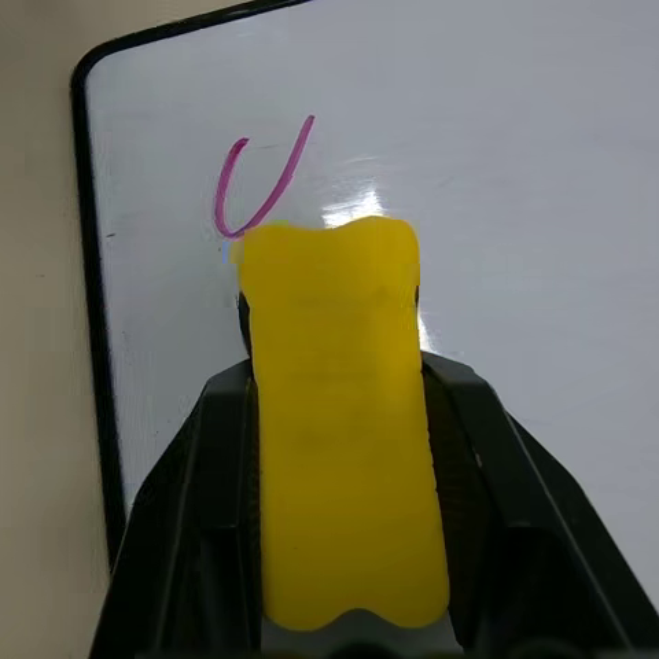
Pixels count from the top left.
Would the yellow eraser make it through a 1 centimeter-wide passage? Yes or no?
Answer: No.
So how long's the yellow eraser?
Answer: 5.8 centimeters.
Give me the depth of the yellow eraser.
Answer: 7.5 centimeters.
